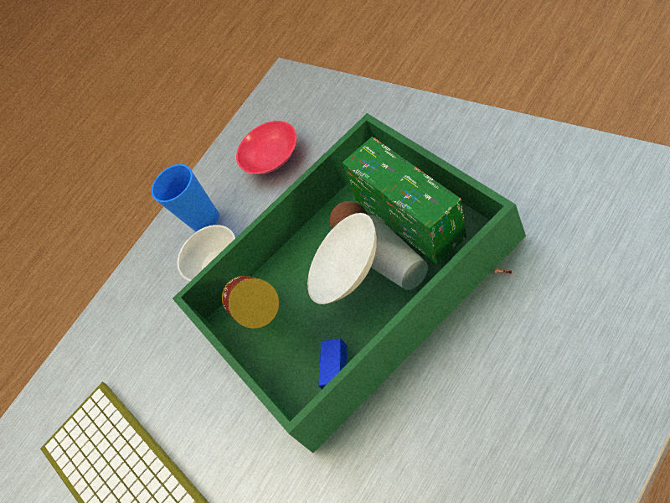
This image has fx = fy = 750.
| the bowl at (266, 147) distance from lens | 128.7 cm. |
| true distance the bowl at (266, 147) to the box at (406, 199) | 40.7 cm. |
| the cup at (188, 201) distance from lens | 117.1 cm. |
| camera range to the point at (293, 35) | 255.4 cm. |
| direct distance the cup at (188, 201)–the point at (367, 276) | 31.4 cm. |
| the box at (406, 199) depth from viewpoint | 95.5 cm. |
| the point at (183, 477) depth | 99.4 cm. |
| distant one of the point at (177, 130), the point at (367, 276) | The point at (177, 130). |
